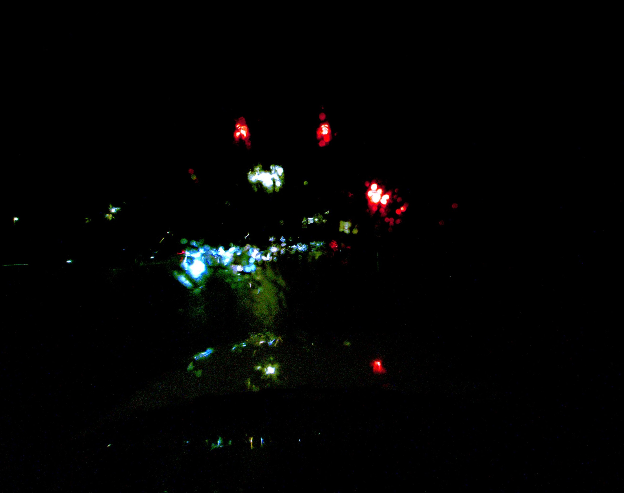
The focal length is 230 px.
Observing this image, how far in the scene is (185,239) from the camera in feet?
105

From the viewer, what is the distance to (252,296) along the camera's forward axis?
7155mm

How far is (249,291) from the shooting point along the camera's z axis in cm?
779

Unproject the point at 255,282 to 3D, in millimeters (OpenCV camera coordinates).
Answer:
(-2607, 1555, 9911)

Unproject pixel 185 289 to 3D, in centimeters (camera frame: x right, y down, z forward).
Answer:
(-462, 157, 828)

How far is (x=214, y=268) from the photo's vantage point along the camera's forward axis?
18922 mm

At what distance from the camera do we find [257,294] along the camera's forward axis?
7567 millimetres

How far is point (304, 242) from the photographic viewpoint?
70826mm

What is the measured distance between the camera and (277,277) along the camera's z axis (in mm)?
11377

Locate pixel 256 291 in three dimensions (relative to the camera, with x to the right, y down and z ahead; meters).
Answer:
(-2.06, 1.57, 8.03)

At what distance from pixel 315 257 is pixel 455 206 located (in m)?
65.8

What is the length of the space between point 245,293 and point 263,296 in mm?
763

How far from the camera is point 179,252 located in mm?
35662

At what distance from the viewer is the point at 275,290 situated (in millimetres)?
7883
